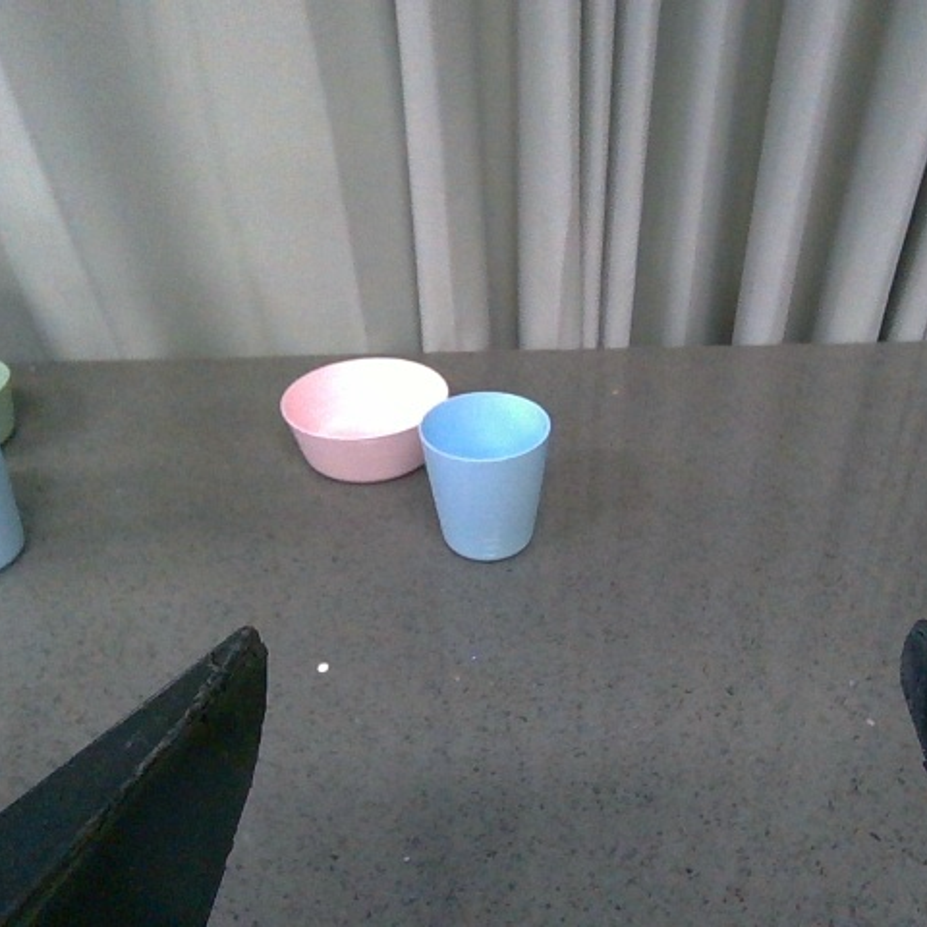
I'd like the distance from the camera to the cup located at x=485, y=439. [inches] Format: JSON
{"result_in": 19.3}
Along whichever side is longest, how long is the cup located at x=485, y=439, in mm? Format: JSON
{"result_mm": 104}
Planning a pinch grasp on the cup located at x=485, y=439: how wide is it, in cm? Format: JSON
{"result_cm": 6.4}
